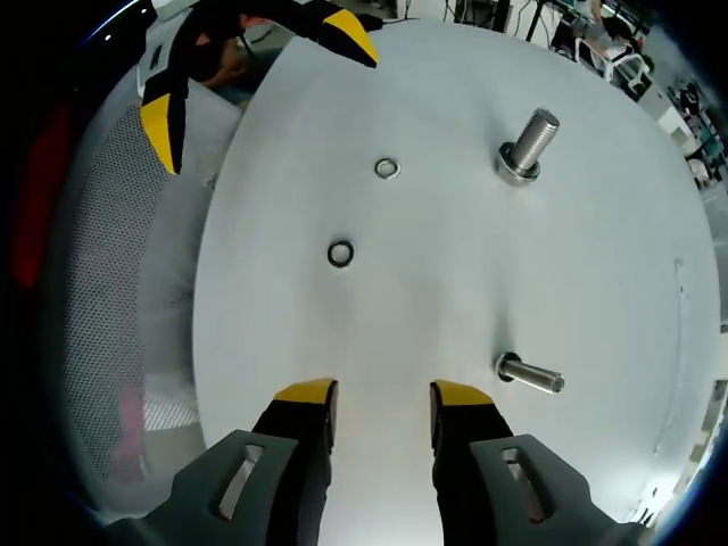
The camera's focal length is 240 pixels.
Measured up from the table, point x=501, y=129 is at 0.0 cm.
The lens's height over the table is 14.9 cm.
